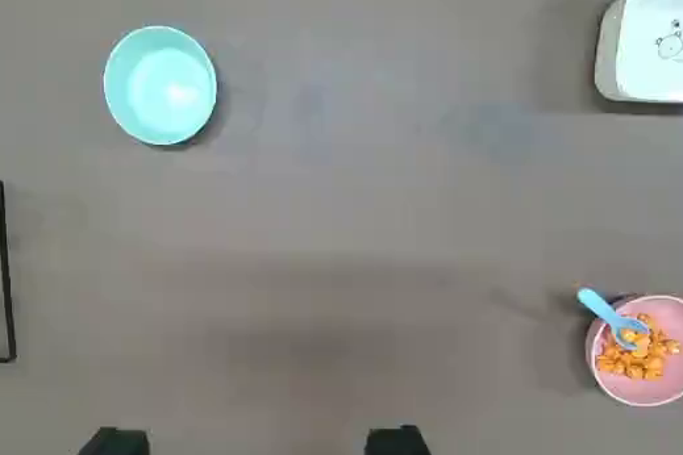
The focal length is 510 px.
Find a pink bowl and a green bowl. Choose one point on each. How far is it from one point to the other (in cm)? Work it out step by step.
Pink bowl: pixel (652, 349), depth ≈ 60.6 cm
Green bowl: pixel (159, 83), depth ≈ 57.3 cm
Gap in the image plane ≈ 65.7 cm
Depth gap = 60.6 - 57.3 = 3.3 cm
Total distance = √(gap in the image plane² + depth gap²) = √(65.7² + 3.3²) = 65.8 cm
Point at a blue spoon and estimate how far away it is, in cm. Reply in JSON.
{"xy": [606, 314], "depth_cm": 55.5}
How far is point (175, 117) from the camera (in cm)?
58.1
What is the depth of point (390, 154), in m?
0.59
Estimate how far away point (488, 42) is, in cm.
56.2
